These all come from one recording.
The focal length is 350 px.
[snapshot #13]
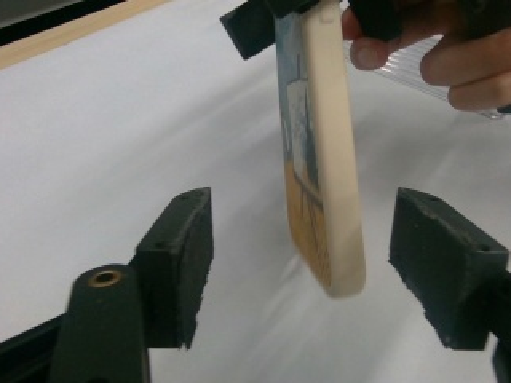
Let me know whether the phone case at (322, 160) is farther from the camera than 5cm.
Yes
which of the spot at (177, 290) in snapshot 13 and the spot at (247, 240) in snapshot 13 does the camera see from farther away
spot at (247, 240) in snapshot 13
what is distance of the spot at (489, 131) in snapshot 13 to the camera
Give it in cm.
25.2
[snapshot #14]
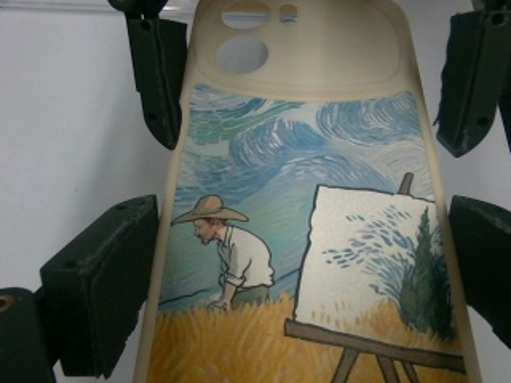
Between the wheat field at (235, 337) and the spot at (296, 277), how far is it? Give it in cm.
1.8
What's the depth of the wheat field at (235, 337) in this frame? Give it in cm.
7.3
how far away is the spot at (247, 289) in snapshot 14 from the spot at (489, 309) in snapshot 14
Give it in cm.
5.1
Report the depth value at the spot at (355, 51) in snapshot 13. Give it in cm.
18.9
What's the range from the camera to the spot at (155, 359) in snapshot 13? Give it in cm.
15.9
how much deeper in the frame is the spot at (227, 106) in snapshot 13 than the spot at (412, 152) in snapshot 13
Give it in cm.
4.1
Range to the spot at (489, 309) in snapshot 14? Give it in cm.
7.0
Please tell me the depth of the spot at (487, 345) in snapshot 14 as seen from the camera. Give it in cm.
16.3
